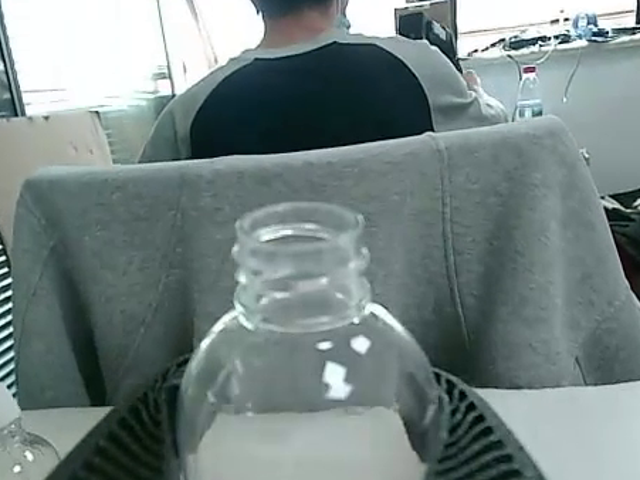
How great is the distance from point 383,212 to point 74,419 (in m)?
0.33

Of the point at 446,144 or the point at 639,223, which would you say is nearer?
the point at 446,144

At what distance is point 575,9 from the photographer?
2.42 m

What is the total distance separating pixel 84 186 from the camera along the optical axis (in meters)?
0.53

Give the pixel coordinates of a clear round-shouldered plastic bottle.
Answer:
[300, 357]

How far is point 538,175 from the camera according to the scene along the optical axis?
53.7cm

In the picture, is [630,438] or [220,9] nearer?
[630,438]

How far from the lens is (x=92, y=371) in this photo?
600 millimetres

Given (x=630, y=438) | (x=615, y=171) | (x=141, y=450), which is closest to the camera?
(x=141, y=450)

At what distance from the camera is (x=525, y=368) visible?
0.56 meters

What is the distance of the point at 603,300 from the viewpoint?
563mm

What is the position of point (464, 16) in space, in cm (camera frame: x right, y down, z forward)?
(55.7, -85.9, 252.5)

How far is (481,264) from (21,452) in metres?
0.39

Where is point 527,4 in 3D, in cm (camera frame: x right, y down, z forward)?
(77.3, -87.5, 245.4)

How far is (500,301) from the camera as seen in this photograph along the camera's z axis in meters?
0.55

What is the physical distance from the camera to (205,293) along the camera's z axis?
546mm

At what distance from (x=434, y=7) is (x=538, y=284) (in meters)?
2.21

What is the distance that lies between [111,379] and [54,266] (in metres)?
0.12
